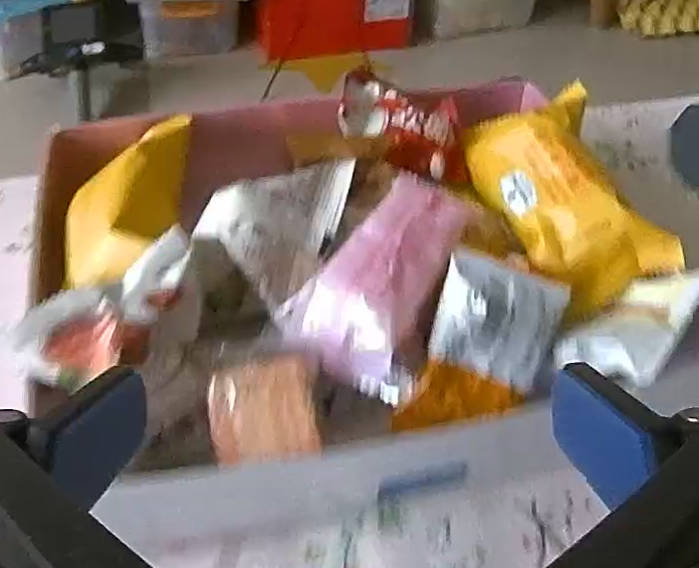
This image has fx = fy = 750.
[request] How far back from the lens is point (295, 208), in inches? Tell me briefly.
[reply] Along the camera's viewing axis, point (295, 208) is 11.5 inches out.
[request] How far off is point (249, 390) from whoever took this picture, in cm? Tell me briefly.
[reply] Along the camera's viewing axis, point (249, 390) is 24.2 centimetres out.
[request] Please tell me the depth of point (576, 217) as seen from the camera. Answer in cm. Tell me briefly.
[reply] Seen from the camera, point (576, 217) lies at a depth of 29.0 centimetres.
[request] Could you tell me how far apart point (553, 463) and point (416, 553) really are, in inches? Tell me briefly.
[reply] The distance separating point (553, 463) and point (416, 553) is roughly 2.4 inches.
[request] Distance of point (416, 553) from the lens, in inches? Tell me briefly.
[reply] The distance between the lens and point (416, 553) is 9.8 inches.
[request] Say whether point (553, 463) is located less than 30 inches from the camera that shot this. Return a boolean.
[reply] true
